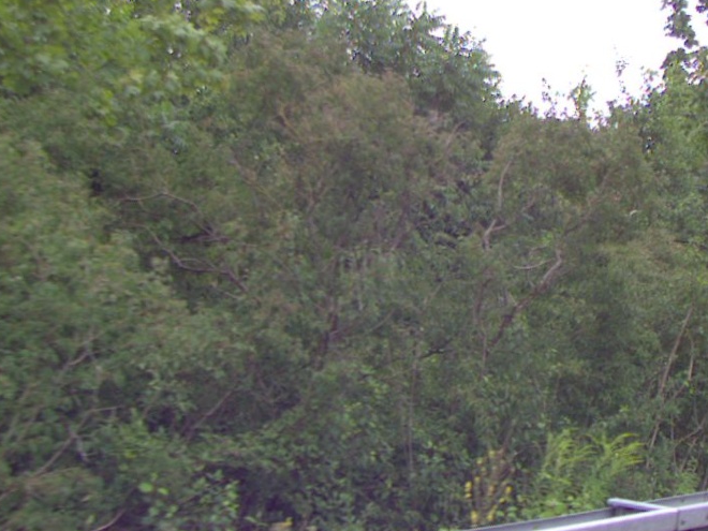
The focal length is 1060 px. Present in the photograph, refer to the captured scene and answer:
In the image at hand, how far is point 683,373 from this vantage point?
9708mm

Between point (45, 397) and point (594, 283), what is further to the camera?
point (594, 283)

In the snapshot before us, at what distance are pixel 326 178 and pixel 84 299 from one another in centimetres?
170

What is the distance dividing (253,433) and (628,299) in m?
3.80

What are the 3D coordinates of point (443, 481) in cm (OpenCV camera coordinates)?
(64, 147, 745)

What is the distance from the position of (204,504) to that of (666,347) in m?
4.98

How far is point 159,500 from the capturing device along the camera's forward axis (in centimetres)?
635

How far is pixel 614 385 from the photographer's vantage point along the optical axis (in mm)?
9006

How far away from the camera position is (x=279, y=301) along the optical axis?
672 centimetres

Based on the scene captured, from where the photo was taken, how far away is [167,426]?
24.8ft

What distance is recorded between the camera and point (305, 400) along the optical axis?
6.83 m

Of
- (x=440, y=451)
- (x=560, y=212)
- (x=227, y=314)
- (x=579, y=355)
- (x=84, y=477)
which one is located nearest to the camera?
(x=84, y=477)

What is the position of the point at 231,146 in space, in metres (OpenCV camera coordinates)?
(-0.90, -0.84, 7.91)

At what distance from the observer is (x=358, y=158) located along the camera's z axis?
7.95m

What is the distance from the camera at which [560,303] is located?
1039 cm

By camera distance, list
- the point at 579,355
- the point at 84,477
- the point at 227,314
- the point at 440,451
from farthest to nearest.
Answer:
the point at 579,355, the point at 440,451, the point at 227,314, the point at 84,477

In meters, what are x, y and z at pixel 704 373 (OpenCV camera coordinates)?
(3.17, 0.95, 9.54)

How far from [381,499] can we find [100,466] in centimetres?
252

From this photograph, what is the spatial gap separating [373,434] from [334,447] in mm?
552

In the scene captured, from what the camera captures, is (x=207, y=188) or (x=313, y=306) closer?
(x=313, y=306)

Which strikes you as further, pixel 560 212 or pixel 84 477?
pixel 560 212

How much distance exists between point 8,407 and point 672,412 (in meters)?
6.02

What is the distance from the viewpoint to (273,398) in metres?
7.40
